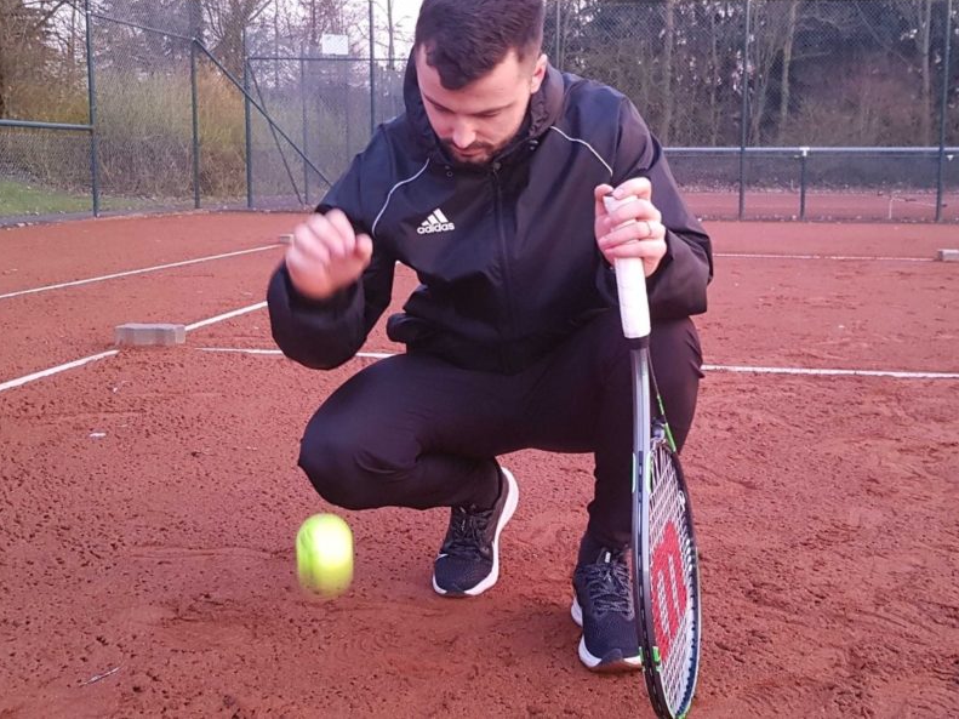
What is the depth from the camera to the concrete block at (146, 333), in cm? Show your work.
Edge pixels: (115, 335), (186, 335)
Actual size across the view: about 37.0 cm
Size in pixels = 186 - 115 = 71 px
Focal length: about 1020 px
Distance from the camera = focal length * actual size / size in pixels = 1020 * 37.0 / 71 = 531.5 cm
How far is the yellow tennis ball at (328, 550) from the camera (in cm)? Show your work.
Edge pixels: (324, 513), (324, 597)
Actual size across the view: about 21.3 cm
Size in pixels = 597 - 513 = 84 px
Distance from the camera = focal length * actual size / size in pixels = 1020 * 21.3 / 84 = 258.6 cm
